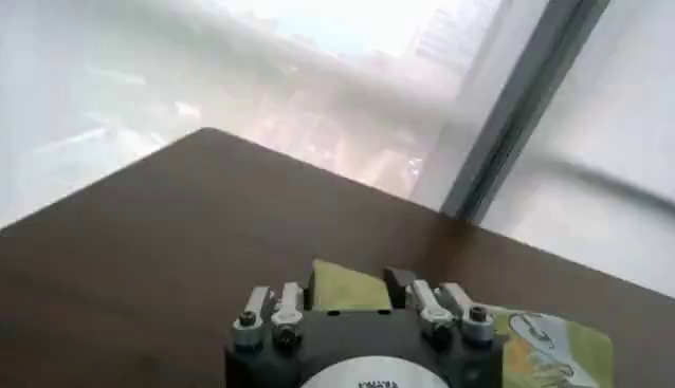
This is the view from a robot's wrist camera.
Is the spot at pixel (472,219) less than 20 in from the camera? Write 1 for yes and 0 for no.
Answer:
0
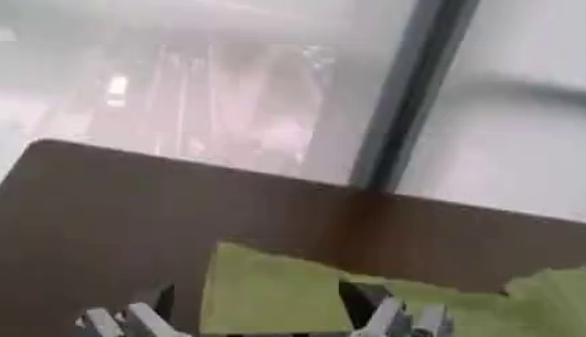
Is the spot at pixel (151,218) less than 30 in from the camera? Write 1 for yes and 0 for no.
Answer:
1
